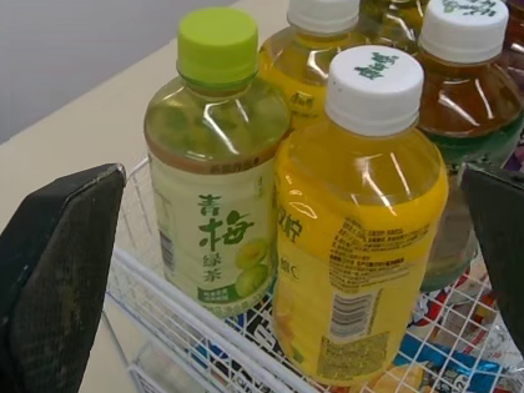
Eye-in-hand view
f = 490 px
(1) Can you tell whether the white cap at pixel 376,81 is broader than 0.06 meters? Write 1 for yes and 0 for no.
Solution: 0
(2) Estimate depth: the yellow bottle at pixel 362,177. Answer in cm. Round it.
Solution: About 17 centimeters
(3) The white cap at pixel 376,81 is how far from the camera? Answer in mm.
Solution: About 157 millimeters
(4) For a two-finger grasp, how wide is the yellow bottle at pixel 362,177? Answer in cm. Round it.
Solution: About 6 centimeters
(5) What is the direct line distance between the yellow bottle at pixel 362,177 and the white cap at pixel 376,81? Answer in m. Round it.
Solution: About 0.03 meters
